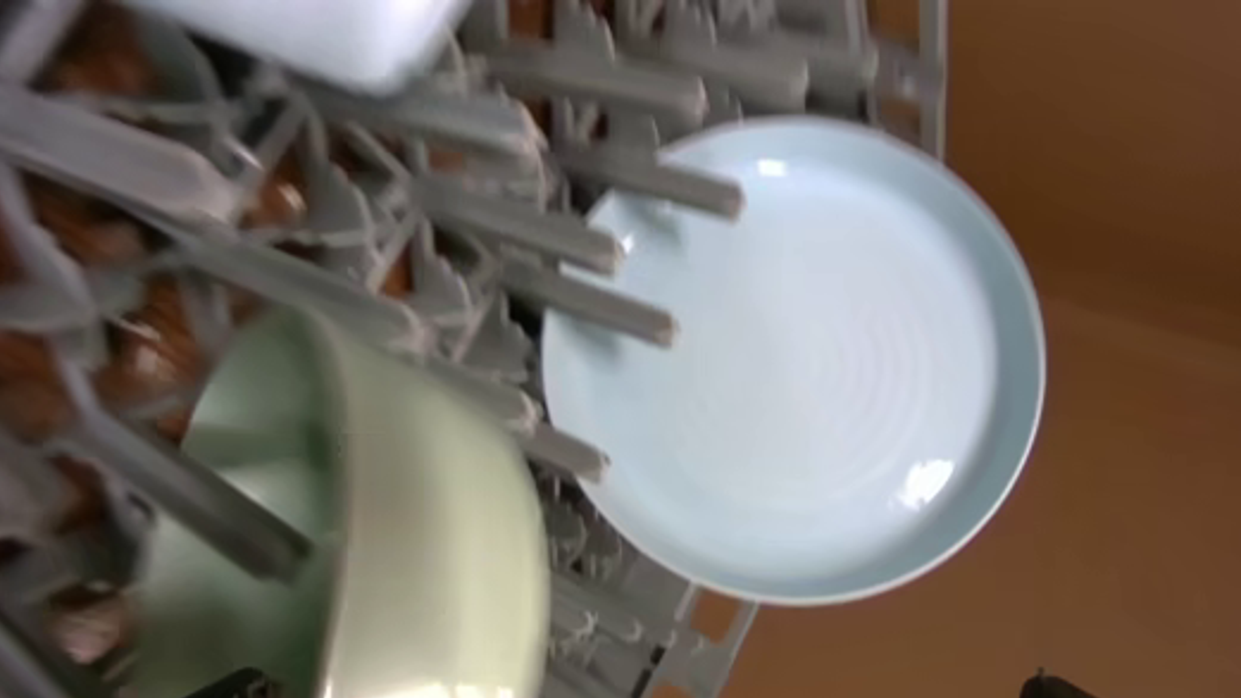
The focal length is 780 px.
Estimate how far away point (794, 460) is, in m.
0.305
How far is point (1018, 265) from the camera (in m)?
0.294
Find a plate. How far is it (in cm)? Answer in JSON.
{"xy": [813, 437], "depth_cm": 30.7}
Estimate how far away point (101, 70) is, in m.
0.166
